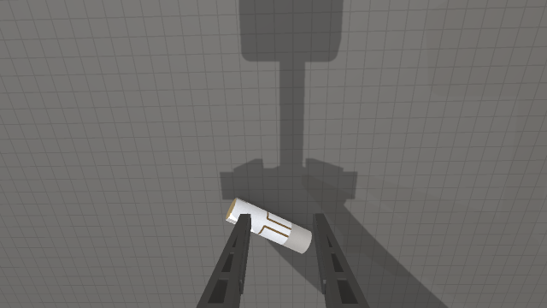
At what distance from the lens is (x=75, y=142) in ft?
0.780

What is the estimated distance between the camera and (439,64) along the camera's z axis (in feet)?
0.684

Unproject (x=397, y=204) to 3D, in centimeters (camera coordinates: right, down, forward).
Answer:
(9.4, 3.9, 25.7)

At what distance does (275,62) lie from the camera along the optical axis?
0.210 meters

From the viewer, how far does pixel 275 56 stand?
0.684ft

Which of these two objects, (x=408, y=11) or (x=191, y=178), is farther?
(x=191, y=178)

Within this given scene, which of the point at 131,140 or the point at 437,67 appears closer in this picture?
the point at 437,67

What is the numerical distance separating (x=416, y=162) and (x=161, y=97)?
0.181 metres

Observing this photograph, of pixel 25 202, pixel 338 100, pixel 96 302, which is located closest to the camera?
pixel 338 100

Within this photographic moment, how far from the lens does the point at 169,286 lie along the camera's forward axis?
0.301 meters

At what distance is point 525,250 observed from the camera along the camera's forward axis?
0.274 m

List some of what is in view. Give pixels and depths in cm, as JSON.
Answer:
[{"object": "battery", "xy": [271, 226], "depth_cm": 24.8}]

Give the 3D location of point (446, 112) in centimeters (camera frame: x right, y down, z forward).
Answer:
(11.4, -2.7, 22.2)

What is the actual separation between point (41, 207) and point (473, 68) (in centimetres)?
32.5

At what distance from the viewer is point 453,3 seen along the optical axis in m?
0.193

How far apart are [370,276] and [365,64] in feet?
0.600

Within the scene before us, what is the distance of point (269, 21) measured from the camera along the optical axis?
199 mm

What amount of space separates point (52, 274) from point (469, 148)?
35.5 centimetres
